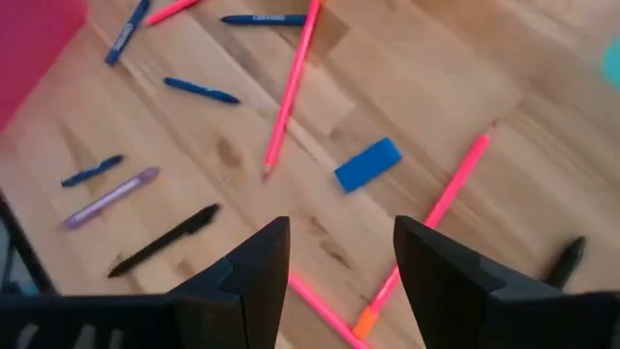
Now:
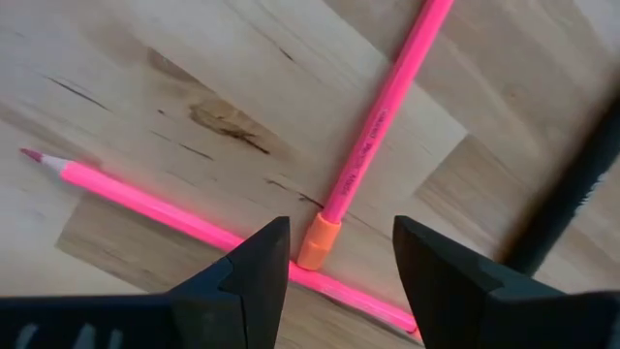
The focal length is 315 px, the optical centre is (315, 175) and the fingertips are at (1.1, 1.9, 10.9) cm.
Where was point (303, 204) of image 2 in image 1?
[361, 298]
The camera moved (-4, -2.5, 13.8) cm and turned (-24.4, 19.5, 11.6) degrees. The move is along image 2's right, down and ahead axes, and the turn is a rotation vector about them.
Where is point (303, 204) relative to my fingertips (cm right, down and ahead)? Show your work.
Same point in image 1: (361, 298)
Lens distortion: small
Corrected for the turn = (361, 298) rotated by (24.4, -19.5, -11.6) degrees = (261, 158)
Parallax in y = 158 − 204 = -46 px
Pixels from centre = 158 − 175 = -17 px
Depth = (focal length × move down − pixels from centre × move ahead) ÷ parallax = (315 × (-2.5) − (-17) × 13.8) ÷ (-46) = (-787.5 − (-234.6)) ÷ (-46) = -552.9 ÷ (-46) = 12.0 cm
Right of the camera = (x − centre x) × depth ÷ focal length = (303 − 315) × 12.0 ÷ 315 = -0.5 cm
Down from the camera = (y − centre y) × depth ÷ focal length = (204 − 175) × 12.0 ÷ 315 = 1.1 cm
From the fingertips = (right, down, depth) − fingertips = (-0.5, 1.1, 12.0) − (1.1, 1.9, 10.9) = (-1.6, -0.8, 1.1) cm
Would the fingertips close on that exact spot? maybe
